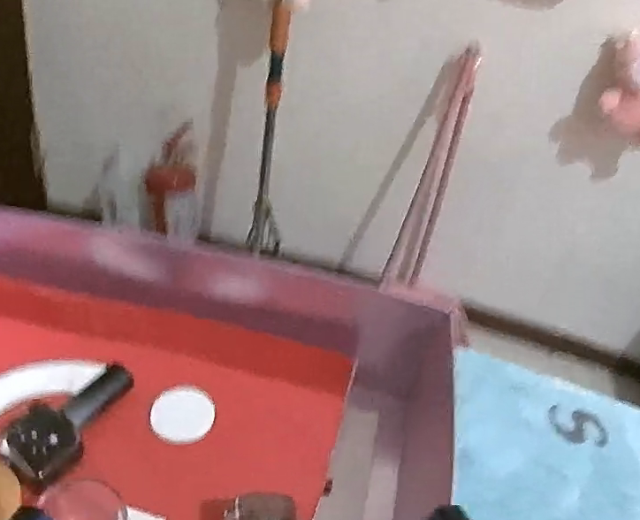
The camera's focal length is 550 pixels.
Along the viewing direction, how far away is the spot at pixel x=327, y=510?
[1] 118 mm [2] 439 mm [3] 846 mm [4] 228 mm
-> [4] 228 mm
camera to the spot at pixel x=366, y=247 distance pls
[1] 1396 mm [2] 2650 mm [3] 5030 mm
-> [1] 1396 mm
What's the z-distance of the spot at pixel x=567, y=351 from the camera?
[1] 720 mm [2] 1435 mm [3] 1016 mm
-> [2] 1435 mm
